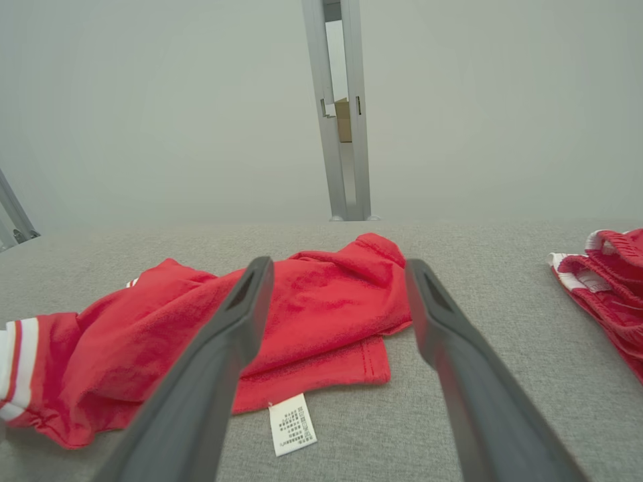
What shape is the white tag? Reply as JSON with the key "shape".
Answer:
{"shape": "rectangular"}
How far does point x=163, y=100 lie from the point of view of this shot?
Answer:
~73.8 centimetres.
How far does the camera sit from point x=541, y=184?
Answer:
~65.6 centimetres.
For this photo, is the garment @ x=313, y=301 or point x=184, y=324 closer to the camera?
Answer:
Point x=184, y=324.
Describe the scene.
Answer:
A crumpled red cloth item with white stripes at one end lies on a gray fabric-like surface, with another red and white cloth item at the right edge. Two dark gripper fingers reach in from the bottom. Behind the surface are a pale panel and a metal post.
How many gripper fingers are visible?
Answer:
Two gripper fingers are visible.
